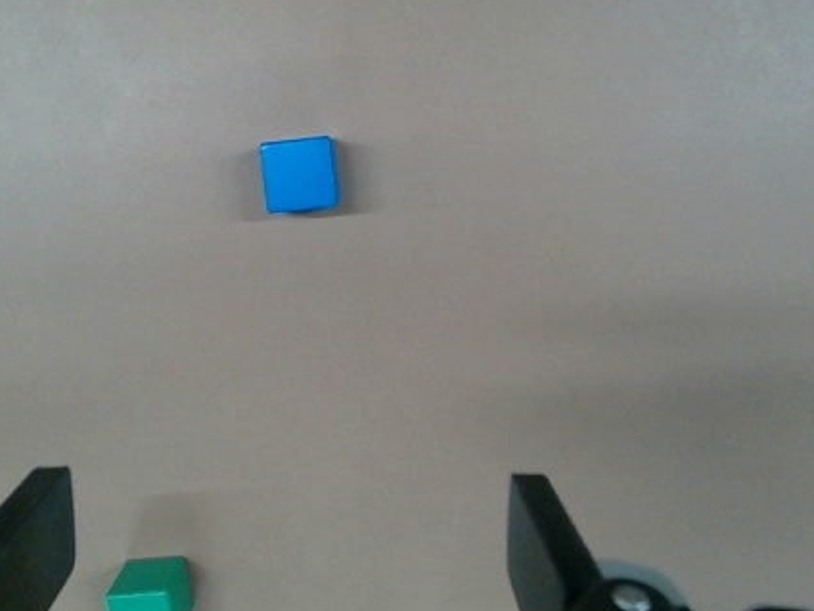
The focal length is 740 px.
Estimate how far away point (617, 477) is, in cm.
57.2
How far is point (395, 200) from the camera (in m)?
0.56
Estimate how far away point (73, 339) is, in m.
0.58
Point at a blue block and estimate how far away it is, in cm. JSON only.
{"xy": [297, 165], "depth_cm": 51.6}
